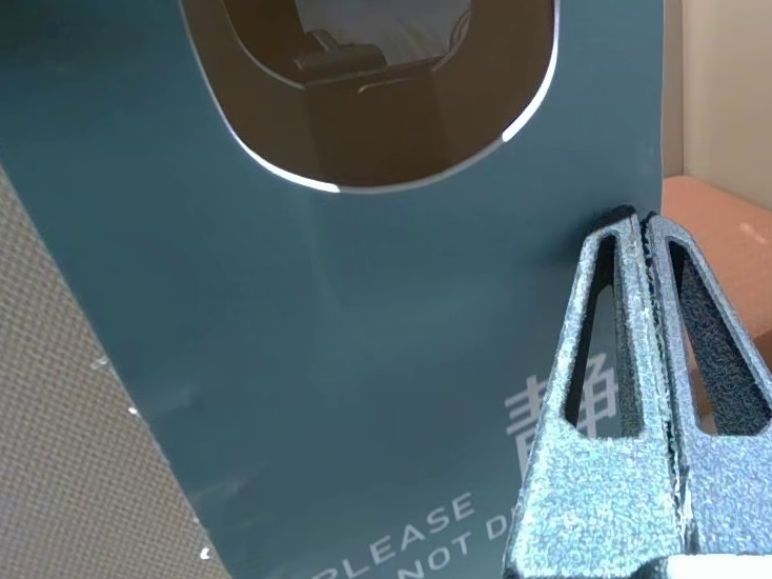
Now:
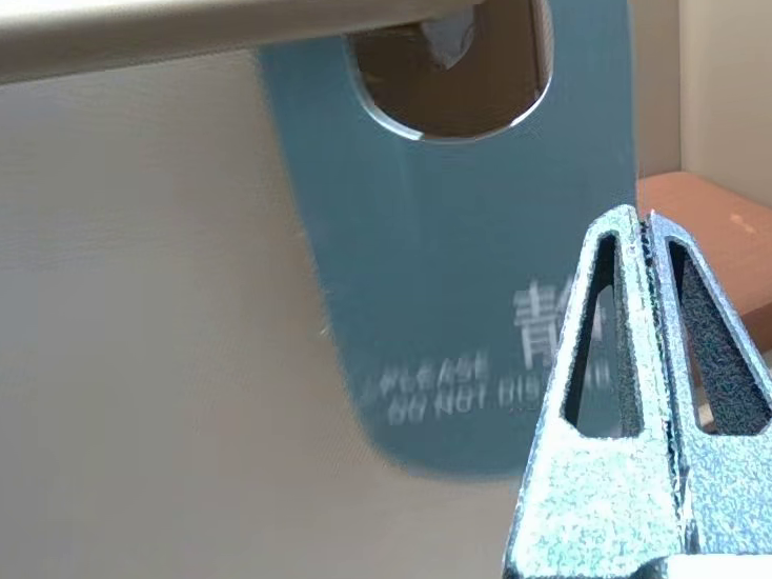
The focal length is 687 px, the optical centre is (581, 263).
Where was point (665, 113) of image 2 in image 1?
[668, 115]
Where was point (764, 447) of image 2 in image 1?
on the gripper
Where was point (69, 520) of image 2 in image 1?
out of view
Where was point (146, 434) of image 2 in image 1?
out of view
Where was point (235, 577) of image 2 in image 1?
out of view
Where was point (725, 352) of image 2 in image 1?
on the gripper
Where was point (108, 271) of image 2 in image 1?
out of view
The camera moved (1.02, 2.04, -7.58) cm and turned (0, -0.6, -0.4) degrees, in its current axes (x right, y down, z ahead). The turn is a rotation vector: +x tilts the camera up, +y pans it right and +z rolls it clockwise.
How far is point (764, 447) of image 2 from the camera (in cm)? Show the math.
Match in image 1: it moves with the camera, so can't triangulate
Depth by eye ≈ 7.9 cm
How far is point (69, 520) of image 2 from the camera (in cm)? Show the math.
Match in image 1: out of view, so can't triangulate
Depth by eye ≈ 22.0 cm
